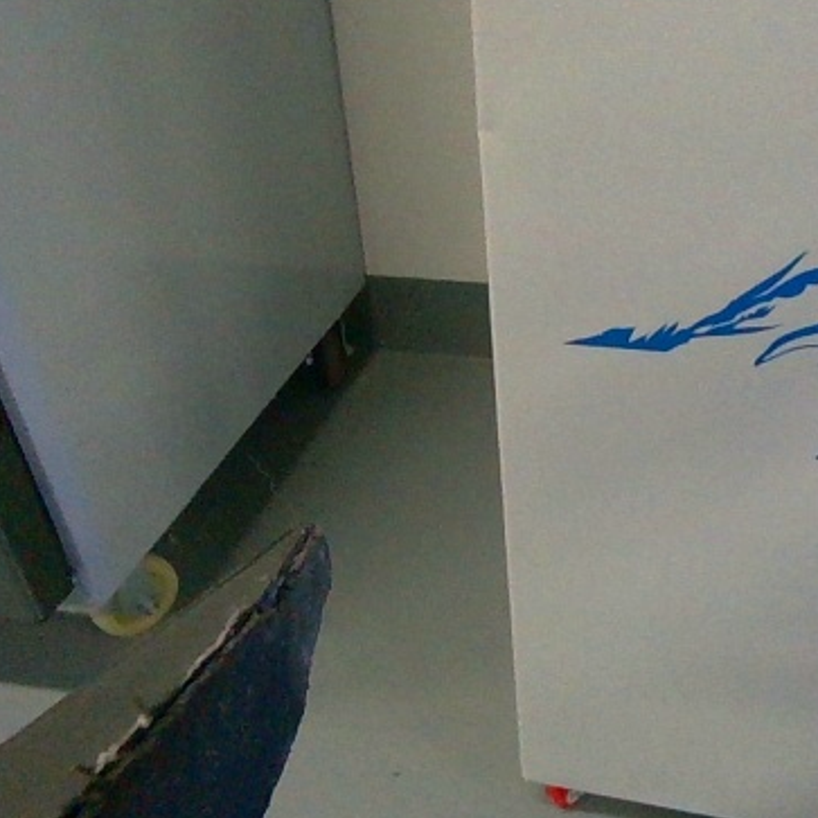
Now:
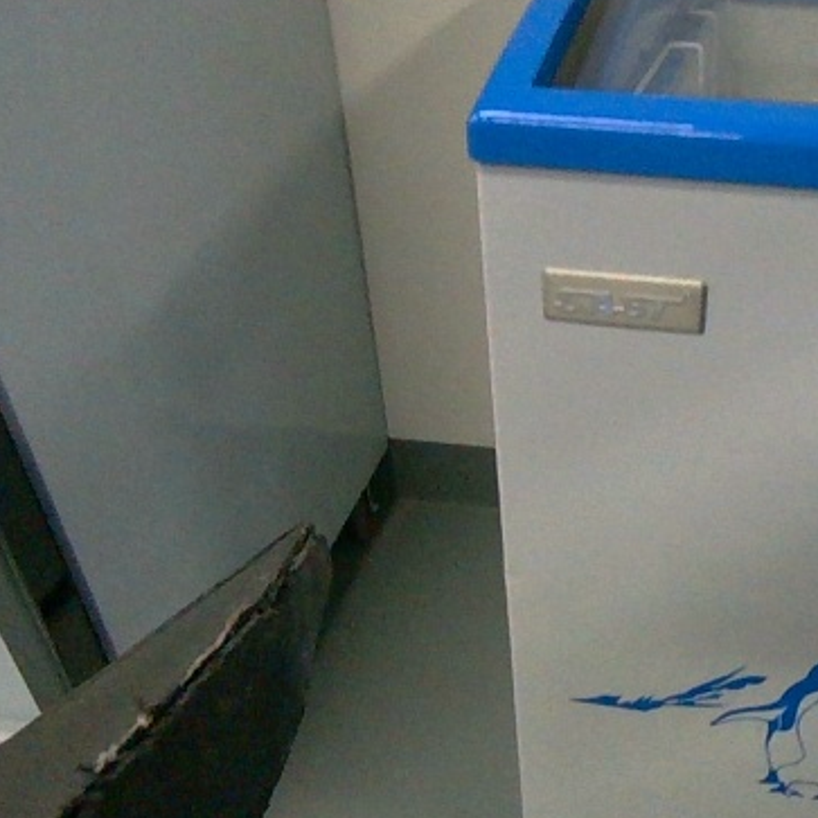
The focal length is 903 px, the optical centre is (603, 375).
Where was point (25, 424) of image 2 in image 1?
[40, 448]
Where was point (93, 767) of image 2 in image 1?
on the gripper
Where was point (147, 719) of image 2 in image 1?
on the gripper
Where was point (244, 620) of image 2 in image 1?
on the gripper
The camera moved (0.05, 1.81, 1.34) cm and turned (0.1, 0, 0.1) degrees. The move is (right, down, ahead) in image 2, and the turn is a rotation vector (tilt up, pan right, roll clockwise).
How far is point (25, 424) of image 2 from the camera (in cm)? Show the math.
Same point in image 1: (40, 448)
Lens distortion: small
With the camera's turn undone = (40, 448) rotated by (-0.1, 0, -0.1) degrees = (40, 451)
Disparity in y = 451 - 424 = 27 px
Pixels from centre = 451 - 375 = 76 px
Depth = (focal length × move down - pixels from centre × move ahead) / disparity = (903 × 1.81 - 76 × 1.34) / 27 = (1634.43 - 101.84) / 27 = 1532.59 / 27 = 56.8 cm
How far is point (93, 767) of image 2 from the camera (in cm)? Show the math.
Same point in image 1: it moves with the camera, so can't triangulate
Estimated depth ≈ 6.3 cm
